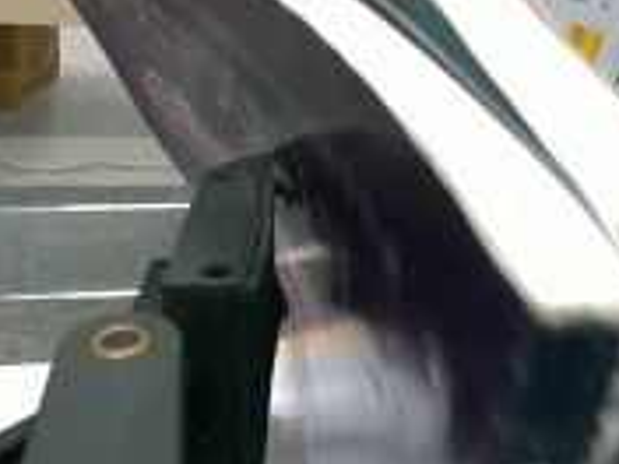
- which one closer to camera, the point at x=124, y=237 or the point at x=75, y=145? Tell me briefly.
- the point at x=124, y=237
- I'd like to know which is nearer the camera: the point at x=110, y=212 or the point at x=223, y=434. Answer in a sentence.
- The point at x=223, y=434 is the nearer one.
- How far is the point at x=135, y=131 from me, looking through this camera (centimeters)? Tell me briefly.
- Depth: 178.9 cm.
